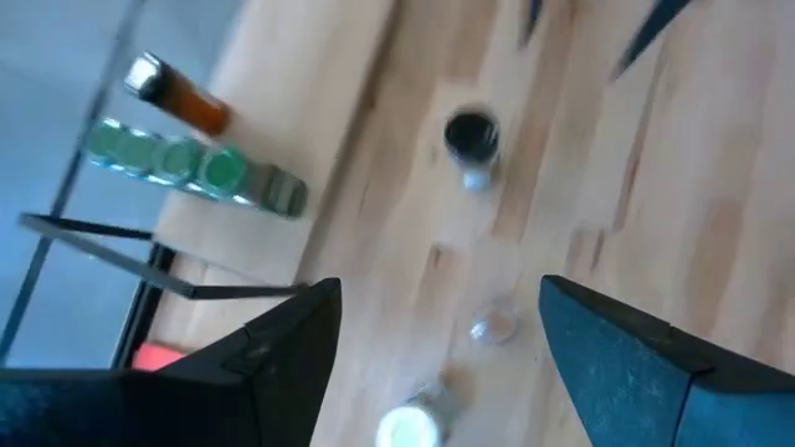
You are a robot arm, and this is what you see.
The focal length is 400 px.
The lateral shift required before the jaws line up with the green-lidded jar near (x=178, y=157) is 20.0 cm left.
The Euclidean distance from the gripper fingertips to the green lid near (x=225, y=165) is 27.5 cm.
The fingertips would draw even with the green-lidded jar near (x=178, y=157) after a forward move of 24.3 cm.
